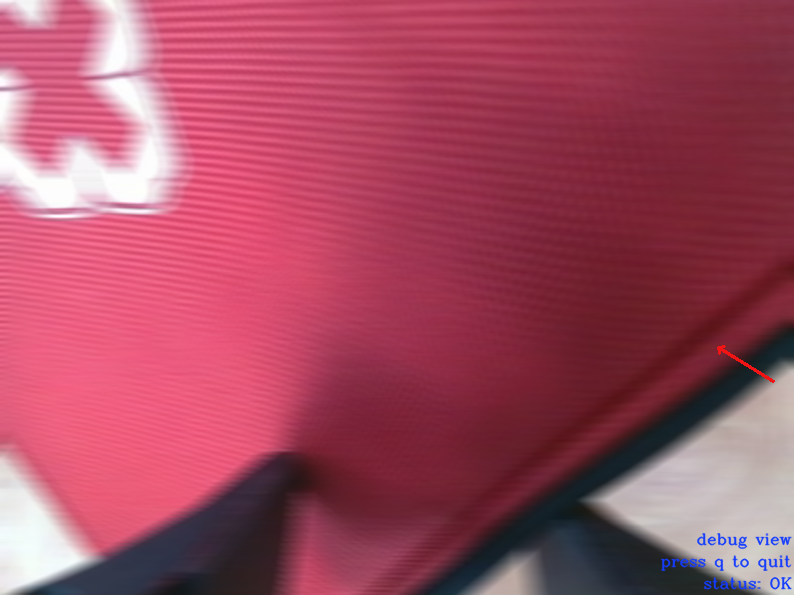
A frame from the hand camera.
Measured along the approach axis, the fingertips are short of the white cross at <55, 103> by 0.046 metres.
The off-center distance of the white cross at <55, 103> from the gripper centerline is 0.071 metres to the left.
